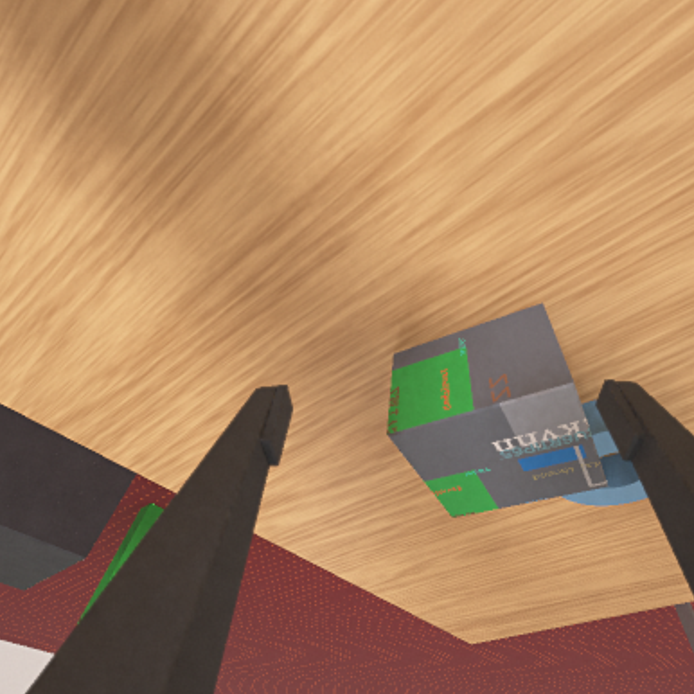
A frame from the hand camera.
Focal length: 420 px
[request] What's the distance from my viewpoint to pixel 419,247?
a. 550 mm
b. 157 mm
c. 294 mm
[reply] b
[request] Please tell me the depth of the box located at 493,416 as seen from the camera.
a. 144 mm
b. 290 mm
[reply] a
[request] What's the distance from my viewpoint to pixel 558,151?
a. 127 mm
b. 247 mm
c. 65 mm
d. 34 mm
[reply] a
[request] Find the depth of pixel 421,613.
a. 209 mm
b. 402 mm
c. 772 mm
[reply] b
